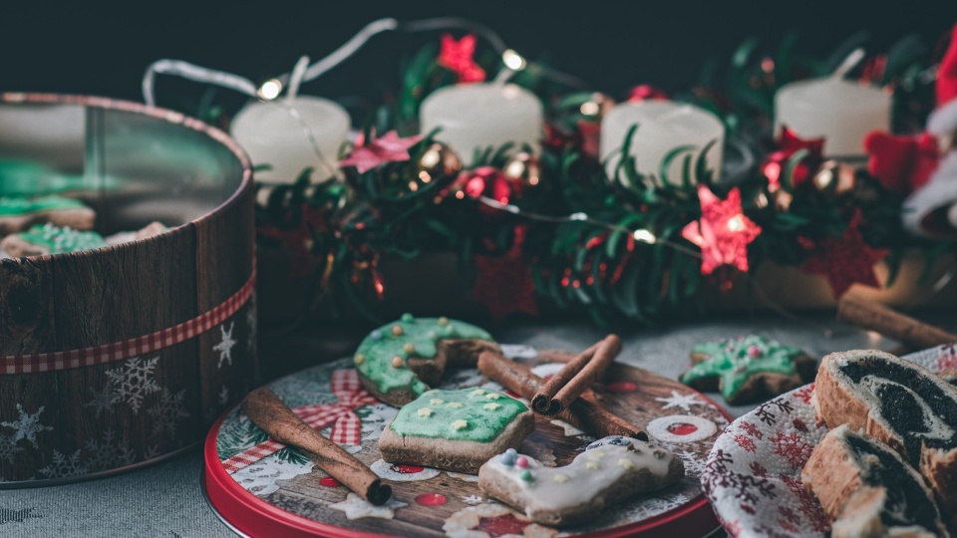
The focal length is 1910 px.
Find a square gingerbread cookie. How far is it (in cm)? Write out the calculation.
Position in the image: (455, 428)
Endpoints: (379, 442), (532, 416)
Size in the image = sqrt((532 - 379)^2 + (442 - 416)^2) = 155 px
Actual size: about 5.8 cm
Depth = focal length * actual size / size in the image = 1910 * 5.8 / 155 = 71.5 cm
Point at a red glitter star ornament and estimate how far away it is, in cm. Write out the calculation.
Position in the image: (505, 282)
Endpoints: (503, 319), (516, 226)
Size in the image = sqrt((516 - 503)^2 + (319 - 226)^2) = 94 px
Actual size: about 4.2 cm
Depth = focal length * actual size / size in the image = 1910 * 4.2 / 94 = 85.3 cm
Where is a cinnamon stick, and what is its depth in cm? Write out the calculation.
Position in the image: (572, 414)
Endpoints: (478, 359), (646, 438)
Size in the image = sqrt((646 - 478)^2 + (438 - 359)^2) = 186 px
Actual size: about 7.3 cm
Depth = focal length * actual size / size in the image = 1910 * 7.3 / 186 = 75.0 cm
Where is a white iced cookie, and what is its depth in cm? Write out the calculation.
Position in the image: (580, 480)
Endpoints: (482, 490), (682, 466)
Size in the image = sqrt((682 - 482)^2 + (490 - 466)^2) = 201 px
Actual size: about 7.1 cm
Depth = focal length * actual size / size in the image = 1910 * 7.1 / 201 = 67.5 cm
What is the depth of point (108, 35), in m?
1.017
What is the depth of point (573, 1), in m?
1.060
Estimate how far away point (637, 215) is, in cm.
83.1
